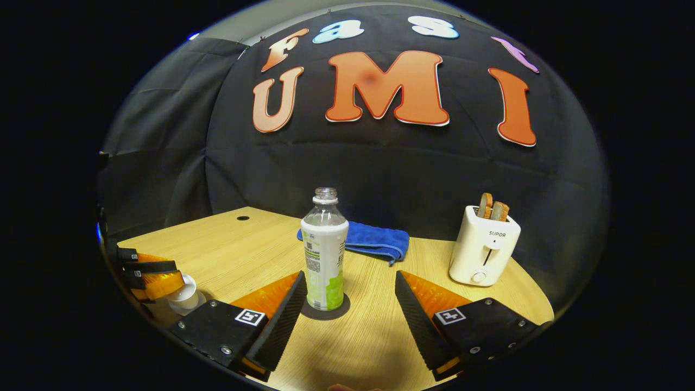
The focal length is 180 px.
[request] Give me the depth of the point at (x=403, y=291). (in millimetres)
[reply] 112 mm
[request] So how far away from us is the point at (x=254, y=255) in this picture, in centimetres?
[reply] 35.8 cm
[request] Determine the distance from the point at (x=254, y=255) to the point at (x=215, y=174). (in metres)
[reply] 0.591 m
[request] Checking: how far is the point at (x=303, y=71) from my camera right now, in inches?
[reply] 17.0 in
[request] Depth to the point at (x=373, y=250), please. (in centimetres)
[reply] 39.2 cm
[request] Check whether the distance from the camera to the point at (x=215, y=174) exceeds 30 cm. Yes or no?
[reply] yes
